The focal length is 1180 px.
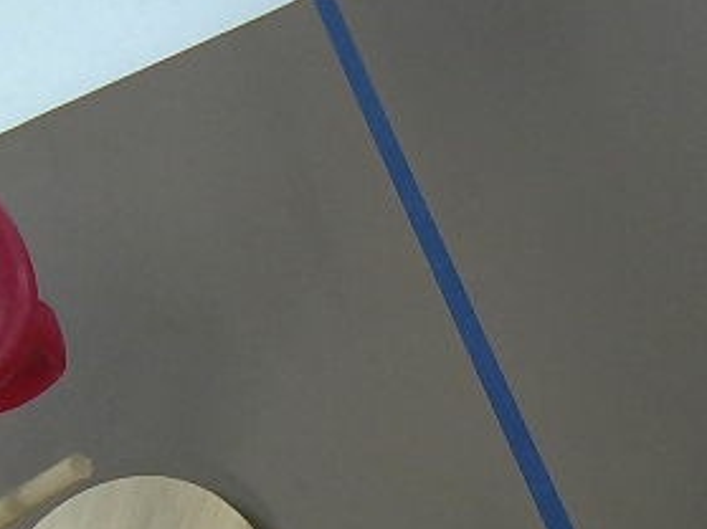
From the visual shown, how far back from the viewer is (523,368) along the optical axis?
0.498 meters

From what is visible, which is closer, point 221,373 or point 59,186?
point 221,373

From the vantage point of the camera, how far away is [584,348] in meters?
0.494

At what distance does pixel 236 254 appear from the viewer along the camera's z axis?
0.562 metres

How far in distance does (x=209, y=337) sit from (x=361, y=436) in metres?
0.089

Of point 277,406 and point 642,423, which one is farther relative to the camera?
point 277,406

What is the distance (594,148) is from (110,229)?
0.760 ft

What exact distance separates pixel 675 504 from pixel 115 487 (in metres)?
0.235

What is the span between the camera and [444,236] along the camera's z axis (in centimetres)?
53.7

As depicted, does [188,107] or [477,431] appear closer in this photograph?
[477,431]

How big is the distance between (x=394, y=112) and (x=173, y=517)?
21.5 centimetres

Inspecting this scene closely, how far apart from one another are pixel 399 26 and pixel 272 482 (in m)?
0.235

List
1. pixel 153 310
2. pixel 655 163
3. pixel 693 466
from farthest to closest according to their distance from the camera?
pixel 153 310 > pixel 655 163 > pixel 693 466

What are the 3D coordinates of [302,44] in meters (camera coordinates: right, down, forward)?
(-0.023, -0.108, 0.608)

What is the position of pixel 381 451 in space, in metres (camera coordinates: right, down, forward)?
(0.011, 0.079, 0.498)

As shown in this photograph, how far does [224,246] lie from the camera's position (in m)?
0.566

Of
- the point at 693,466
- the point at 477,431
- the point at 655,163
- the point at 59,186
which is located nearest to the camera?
the point at 693,466

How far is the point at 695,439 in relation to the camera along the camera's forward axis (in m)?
0.463

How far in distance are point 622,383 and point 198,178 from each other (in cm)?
22.9

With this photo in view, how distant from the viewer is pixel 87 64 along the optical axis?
2.329ft

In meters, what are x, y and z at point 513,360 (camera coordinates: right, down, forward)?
(0.068, 0.041, 0.501)

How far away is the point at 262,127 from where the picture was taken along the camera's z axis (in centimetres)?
59.1

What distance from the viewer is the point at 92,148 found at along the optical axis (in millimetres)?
613
